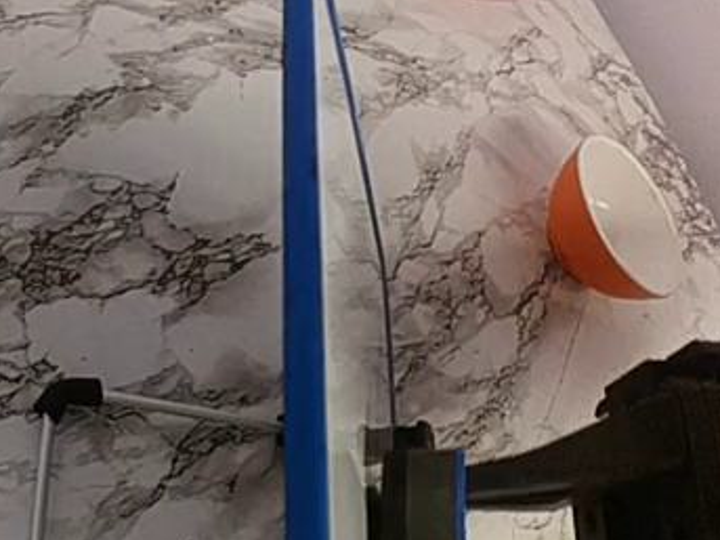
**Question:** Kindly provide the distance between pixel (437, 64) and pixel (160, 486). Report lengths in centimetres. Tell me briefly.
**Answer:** ~34.6 cm

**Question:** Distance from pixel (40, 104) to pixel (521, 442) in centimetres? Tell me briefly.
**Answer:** About 30.0 cm apart.

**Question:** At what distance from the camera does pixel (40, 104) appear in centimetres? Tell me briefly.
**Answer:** About 28.4 cm from the camera.

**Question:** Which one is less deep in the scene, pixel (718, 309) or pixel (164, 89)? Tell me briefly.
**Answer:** Pixel (164, 89), by the look of it.

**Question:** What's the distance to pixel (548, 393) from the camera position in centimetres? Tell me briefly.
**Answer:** About 40.8 cm.

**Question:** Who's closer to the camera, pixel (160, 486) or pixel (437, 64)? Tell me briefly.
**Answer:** That's pixel (160, 486).

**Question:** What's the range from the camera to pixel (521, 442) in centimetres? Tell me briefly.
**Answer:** It's about 37.9 cm away.

